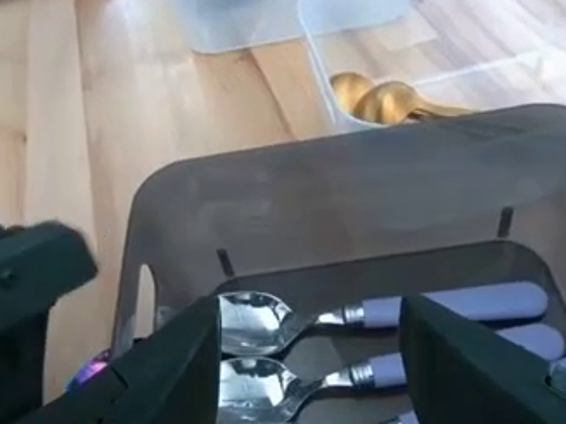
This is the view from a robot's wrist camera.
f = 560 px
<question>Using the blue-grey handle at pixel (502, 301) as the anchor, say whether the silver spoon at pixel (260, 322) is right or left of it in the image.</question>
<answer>left</answer>
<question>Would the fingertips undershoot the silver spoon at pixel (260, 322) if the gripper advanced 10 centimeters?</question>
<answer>yes</answer>
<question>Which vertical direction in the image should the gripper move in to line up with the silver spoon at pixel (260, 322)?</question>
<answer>down</answer>
